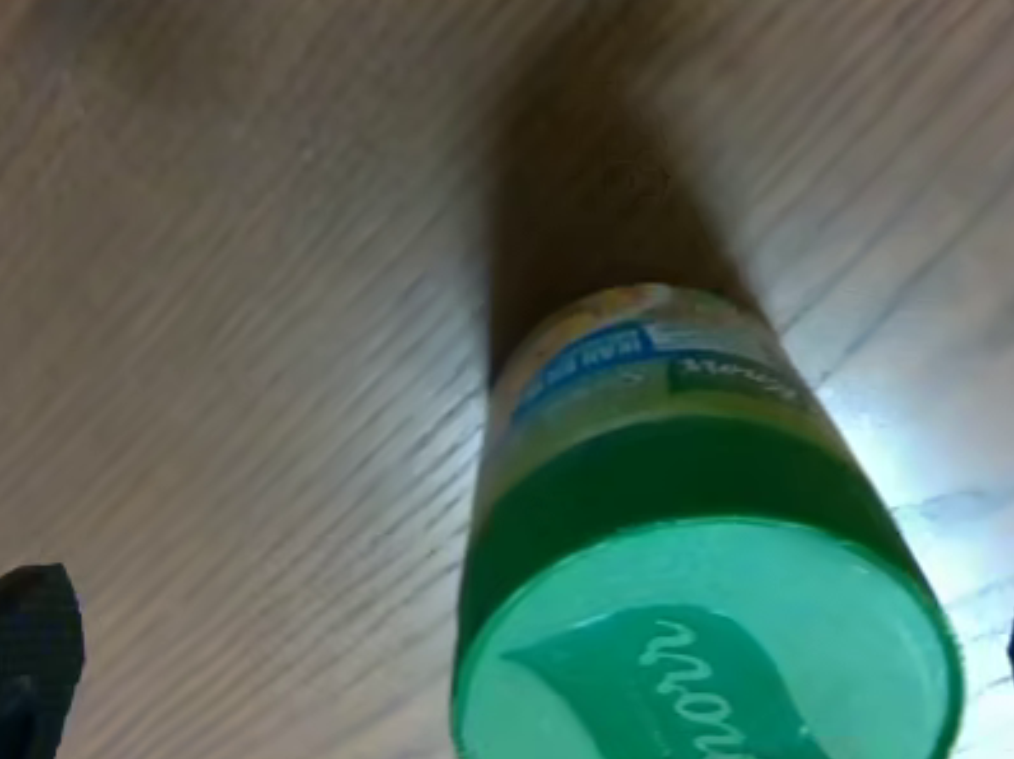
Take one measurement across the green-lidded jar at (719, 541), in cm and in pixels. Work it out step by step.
Physical size ≈ 5.5 cm
Edge pixels: (472, 541), (900, 541)
Size in pixels = 900 - 472 = 428 px
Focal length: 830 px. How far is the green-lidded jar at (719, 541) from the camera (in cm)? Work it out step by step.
Distance from the camera = focal length * physical size / size in pixels = 830 * 5.5 / 428 = 10.7 cm
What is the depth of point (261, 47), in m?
0.154
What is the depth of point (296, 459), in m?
0.187
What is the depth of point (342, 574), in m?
0.199
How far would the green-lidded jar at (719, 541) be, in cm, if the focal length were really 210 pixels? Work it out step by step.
Distance from the camera = focal length * physical size / size in pixels = 210 * 5.5 / 428 = 2.7 cm
